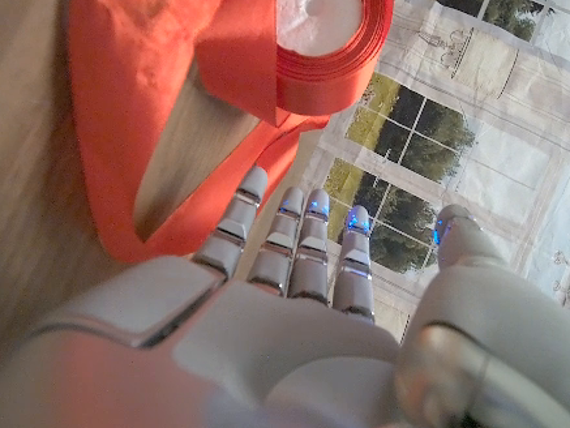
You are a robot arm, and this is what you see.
**How much distance separates the camera from the spot at pixel (187, 201)?**
22.8 cm

**From the camera, how far is the spot at pixel (3, 45)?**
10.0 cm

**please estimate depth for the spot at pixel (415, 222)**
56.6 cm

**Find the depth of the spot at pixel (375, 192).**
58.6 cm

**please estimate depth for the spot at pixel (562, 225)**
51.3 cm

